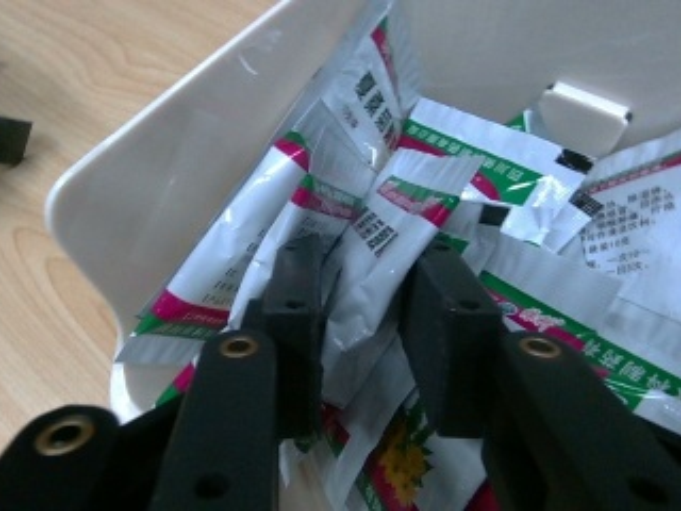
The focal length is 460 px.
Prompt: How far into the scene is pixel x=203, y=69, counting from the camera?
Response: I'd estimate 9.9 cm.

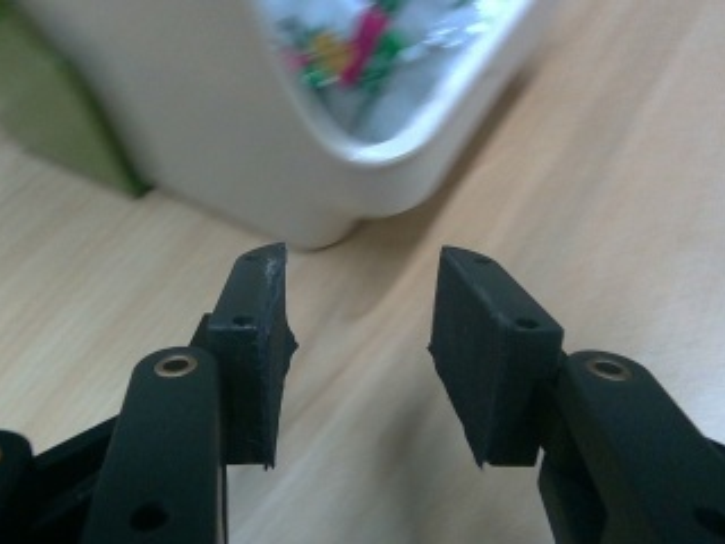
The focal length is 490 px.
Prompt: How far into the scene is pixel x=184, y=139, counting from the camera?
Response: I'd estimate 15.0 cm.

